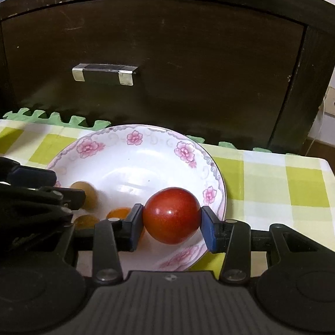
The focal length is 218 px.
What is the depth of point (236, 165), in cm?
25.2
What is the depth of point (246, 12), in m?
0.175
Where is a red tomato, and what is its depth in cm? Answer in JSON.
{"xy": [171, 215], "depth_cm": 12.3}
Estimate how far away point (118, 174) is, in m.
0.235
